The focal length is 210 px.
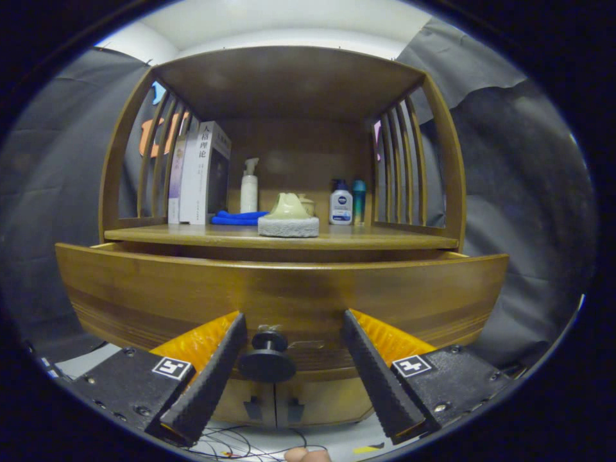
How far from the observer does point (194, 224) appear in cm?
36.6

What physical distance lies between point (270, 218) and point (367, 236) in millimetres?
135

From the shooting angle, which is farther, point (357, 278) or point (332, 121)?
point (332, 121)

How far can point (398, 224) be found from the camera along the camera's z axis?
17.08 inches

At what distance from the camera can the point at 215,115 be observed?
47.1 centimetres

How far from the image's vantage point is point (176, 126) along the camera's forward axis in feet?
1.179

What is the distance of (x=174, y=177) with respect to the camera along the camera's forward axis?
372mm

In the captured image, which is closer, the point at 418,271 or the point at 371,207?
the point at 418,271

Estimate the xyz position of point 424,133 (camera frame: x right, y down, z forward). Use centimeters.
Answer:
(60.0, -56.6, 80.5)

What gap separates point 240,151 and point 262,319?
0.543 m

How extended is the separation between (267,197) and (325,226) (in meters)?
0.192

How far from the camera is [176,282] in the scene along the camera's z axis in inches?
5.09

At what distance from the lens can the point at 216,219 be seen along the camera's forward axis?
39.6 centimetres

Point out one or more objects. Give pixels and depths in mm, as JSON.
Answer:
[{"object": "round dark knob", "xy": [267, 360], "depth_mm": 98}, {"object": "countertop stand upright books", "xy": [201, 173], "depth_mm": 374}, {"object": "blue cloth", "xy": [237, 217], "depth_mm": 404}, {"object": "teal can", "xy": [358, 200], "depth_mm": 562}, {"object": "white pump bottle", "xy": [249, 188], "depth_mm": 494}]

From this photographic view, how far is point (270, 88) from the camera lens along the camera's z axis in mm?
364

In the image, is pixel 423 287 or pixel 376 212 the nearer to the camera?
pixel 423 287

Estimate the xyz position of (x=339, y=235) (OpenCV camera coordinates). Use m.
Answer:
(0.044, 0.006, 0.284)

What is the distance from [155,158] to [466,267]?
55.4 centimetres
